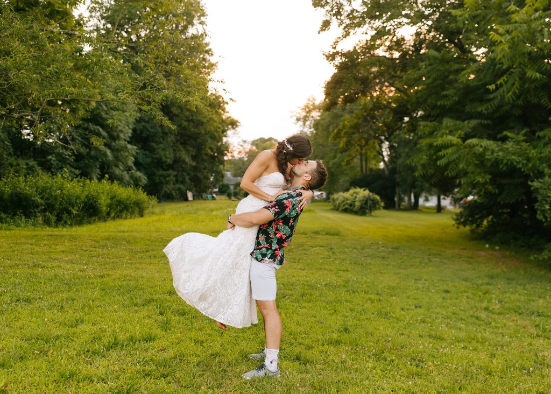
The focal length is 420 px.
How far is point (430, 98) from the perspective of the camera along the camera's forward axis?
13539mm

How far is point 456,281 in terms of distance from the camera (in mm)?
9555

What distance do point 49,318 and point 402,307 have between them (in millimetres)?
5095

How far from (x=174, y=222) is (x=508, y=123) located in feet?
44.7

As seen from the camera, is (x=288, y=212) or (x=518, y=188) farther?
(x=518, y=188)

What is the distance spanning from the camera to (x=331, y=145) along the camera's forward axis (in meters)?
50.3

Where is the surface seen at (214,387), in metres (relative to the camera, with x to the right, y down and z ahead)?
(-0.53, 1.68, 3.73)

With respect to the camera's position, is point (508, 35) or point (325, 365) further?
point (508, 35)

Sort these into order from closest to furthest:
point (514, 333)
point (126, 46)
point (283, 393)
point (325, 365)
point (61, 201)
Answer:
point (283, 393) → point (325, 365) → point (514, 333) → point (126, 46) → point (61, 201)

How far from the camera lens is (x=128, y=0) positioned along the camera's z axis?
11.1 metres

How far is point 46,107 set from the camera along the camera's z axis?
9.27 metres

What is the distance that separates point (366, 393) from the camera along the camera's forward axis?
3.79 meters

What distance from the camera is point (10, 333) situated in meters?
4.39

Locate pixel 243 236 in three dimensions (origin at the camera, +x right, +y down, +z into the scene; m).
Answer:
(-0.30, 0.37, 3.95)

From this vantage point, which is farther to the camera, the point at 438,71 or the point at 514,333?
the point at 438,71

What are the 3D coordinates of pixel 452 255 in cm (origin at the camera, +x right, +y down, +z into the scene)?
(571, 190, 1362)

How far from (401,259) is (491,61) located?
5898 mm

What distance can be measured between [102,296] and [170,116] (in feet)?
125

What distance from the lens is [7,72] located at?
762cm

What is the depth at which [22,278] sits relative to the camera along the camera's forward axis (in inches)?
274

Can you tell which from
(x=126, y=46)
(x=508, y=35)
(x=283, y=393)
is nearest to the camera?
(x=283, y=393)

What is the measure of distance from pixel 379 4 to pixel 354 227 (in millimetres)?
11068

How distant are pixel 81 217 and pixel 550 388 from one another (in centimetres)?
1673
